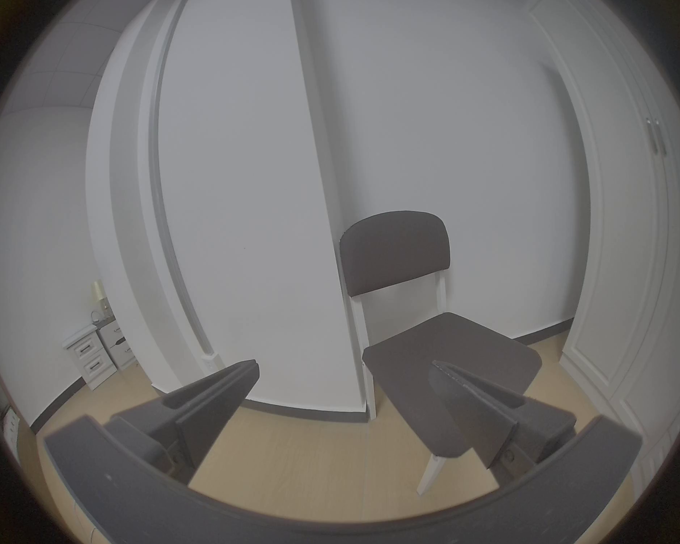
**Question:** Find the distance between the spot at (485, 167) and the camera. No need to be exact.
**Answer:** 0.57 metres, roughly.

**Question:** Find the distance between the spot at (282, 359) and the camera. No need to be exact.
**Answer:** 0.62 metres, roughly.

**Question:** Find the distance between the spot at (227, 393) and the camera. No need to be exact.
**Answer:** 0.06 metres, roughly.

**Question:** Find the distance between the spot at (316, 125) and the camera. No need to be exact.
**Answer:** 0.44 metres, roughly.

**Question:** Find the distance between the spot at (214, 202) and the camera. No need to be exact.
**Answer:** 0.48 metres, roughly.

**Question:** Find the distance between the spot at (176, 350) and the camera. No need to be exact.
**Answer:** 0.65 metres, roughly.

